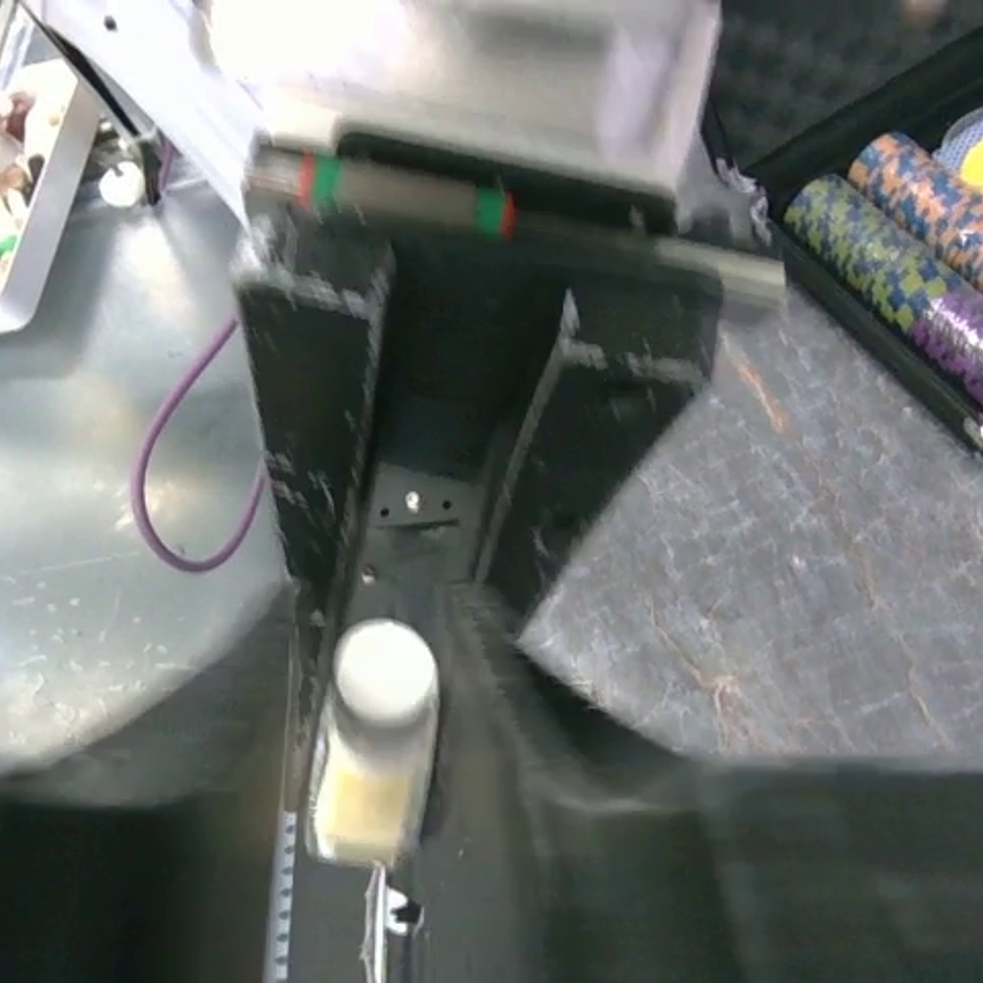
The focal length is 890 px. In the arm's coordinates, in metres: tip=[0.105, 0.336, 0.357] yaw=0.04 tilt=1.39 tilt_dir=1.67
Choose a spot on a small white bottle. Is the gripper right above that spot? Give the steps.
Small white bottle: at (381, 701)
Going straight down, the gripper lands at: (597, 840)
Offset right in the image ≈ 0.004 m
Offset up in the image ≈ -0.021 m, ignoring height (the point only appears above the landing spot because of the viewpoint)
Image right, in the arm's axes = (cos(yaw), sin(yaw)) = (cos(0.04), sin(0.04)) = (0.999, 0.040)
Image up, in the arm's axes = (-sin(yaw), cos(yaw)) = (-0.040, 0.999)
Move = offset right * image right + offset up * image up = 0.004 * (0.999, 0.040) + (-0.021) * (-0.040, 0.999) = (0.005, -0.021) m
Goal = tip + move = (0.105, 0.336) + (0.005, -0.021) = (0.110, 0.315) m
Distance to move = sqrt(0.005^2 + (-0.021)^2) = 0.022 m
Lined up (within 0.02 m)? 0.022 >= 0.02, so no
